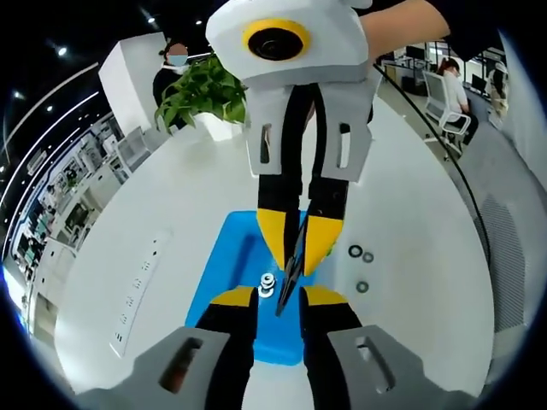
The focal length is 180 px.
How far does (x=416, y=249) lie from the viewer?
0.19m

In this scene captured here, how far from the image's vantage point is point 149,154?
1845mm

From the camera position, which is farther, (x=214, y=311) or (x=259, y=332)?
(x=259, y=332)

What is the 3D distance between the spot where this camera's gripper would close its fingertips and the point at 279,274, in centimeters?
10.5

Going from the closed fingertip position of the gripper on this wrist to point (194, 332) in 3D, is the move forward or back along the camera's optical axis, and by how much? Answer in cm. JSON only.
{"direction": "back", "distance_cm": 6.3}

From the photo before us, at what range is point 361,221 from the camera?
0.24 m

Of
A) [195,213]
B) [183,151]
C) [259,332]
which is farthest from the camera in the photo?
[183,151]

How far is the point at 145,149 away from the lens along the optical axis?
181.2 cm

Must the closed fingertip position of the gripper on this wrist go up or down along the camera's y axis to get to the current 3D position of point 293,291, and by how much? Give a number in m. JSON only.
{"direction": "down", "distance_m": 0.042}

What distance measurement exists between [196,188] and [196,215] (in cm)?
10.0

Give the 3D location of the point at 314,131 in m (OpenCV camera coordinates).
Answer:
(0.104, -0.210, 0.475)

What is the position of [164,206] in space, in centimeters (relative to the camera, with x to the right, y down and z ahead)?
(-28.2, 0.1, 39.0)

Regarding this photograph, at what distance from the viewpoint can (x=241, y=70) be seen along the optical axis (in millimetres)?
77

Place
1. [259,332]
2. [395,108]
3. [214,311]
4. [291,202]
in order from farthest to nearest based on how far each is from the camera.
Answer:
[395,108] → [259,332] → [291,202] → [214,311]

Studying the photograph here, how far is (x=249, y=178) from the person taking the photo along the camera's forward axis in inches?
14.97

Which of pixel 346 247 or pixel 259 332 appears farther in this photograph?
pixel 346 247

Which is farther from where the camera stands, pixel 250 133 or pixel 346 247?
pixel 346 247

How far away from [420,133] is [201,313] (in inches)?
108.45

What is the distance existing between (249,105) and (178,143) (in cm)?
81.6

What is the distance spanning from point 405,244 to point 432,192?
141mm

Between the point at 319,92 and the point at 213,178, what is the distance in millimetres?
371

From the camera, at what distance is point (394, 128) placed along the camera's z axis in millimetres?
422

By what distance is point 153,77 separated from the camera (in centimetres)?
185.7

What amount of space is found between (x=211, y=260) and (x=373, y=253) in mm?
201

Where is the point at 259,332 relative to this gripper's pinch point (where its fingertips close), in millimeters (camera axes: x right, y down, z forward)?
(-24, 84, 51)

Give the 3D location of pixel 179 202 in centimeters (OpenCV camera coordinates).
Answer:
(-23.2, -0.7, 38.2)

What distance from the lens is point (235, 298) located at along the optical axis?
3.42 inches
